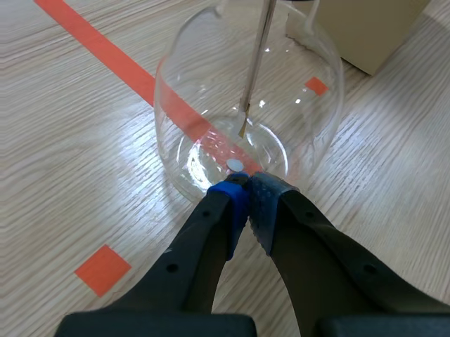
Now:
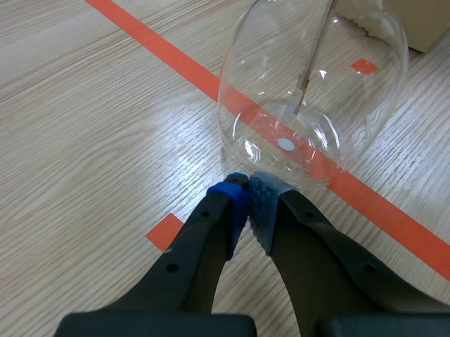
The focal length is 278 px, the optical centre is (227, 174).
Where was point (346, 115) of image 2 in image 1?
[297, 136]
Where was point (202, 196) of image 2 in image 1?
[142, 224]
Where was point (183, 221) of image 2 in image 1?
[119, 253]
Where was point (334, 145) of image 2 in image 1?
[283, 167]
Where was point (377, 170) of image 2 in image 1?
[325, 195]
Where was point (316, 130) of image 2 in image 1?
[266, 150]
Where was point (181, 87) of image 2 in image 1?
[125, 97]
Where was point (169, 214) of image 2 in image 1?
[104, 246]
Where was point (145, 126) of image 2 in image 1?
[81, 142]
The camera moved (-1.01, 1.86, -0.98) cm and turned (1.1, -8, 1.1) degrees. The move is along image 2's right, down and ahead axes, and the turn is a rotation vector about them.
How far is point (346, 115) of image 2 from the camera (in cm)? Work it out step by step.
Same point in image 1: (297, 136)
Lens distortion: small
Corrected for the turn = (297, 136) rotated by (-1.1, 8, -1.1) degrees = (339, 138)
Disparity in y = 138 - 115 = 23 px
Pixels from centre = 138 - 174 = -36 px
Depth = (focal length * move down - pixels from centre * move ahead) / disparity = (278 * 1.86 - (-36) * (-0.98)) / 23 = (517.08 - 35.28) / 23 = 481.8 / 23 = 20.9 cm
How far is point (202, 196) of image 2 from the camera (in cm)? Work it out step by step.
Same point in image 1: (142, 224)
Lens distortion: small
Corrected for the turn = (142, 224) rotated by (-1.1, 8, -1.1) degrees = (184, 229)
Disparity in y = 229 - 196 = 33 px
Pixels from centre = 229 - 174 = 55 px
Depth = (focal length * move down - pixels from centre * move ahead) / disparity = (278 * 1.86 - 55 * (-0.98)) / 33 = (517.08 - (-53.9)) / 33 = 570.98 / 33 = 17.3 cm
